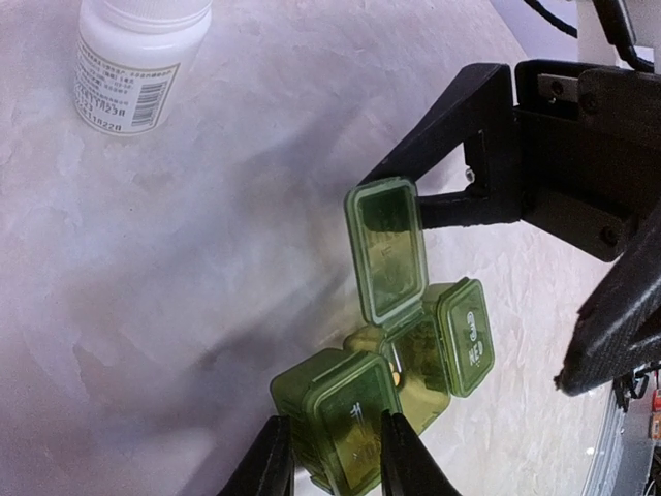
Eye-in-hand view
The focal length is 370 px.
Input: depth from camera for the raised lid at 387,248
Give it in inches. Use a full sentence.
Output: In camera coordinates, the raised lid at 387,248 has a depth of 4.1 inches.
Input: From the camera, how far is the spot at pixel 532,247, in inches? Use a full sentence.
Output: In camera coordinates, the spot at pixel 532,247 has a depth of 9.2 inches.
Input: distance camera the spot at pixel 54,149
Give it in inches. Use a full sentence.
Output: The picture puts the spot at pixel 54,149 at a depth of 3.2 inches.
Input: how far is it the spot at pixel 164,368 to the raised lid at 387,248
Give it in inches. Use a full sentence.
Output: The real-world distance between the spot at pixel 164,368 and the raised lid at 387,248 is approximately 2.8 inches.
Input: dist the spot at pixel 432,319 to the spot at pixel 283,396, in inches? Use a full sentence.
Output: The spot at pixel 283,396 lies at a distance from the spot at pixel 432,319 of about 2.1 inches.
Input: Which of the spot at pixel 482,409 and the spot at pixel 283,396 is the camera farther from? Use a full sentence.
Output: Between the spot at pixel 482,409 and the spot at pixel 283,396, the one lying at greater depth is the spot at pixel 482,409.
Input: Say which is nearer to the lens: the spot at pixel 468,207 or the spot at pixel 164,368. Use a full sentence.
Output: Checking the spot at pixel 468,207 against the spot at pixel 164,368, the one with less depth is the spot at pixel 164,368.
Input: The spot at pixel 432,319 — depth, in inches? Use a full sentence.
Output: Measured from the camera, the spot at pixel 432,319 is 4.5 inches away.
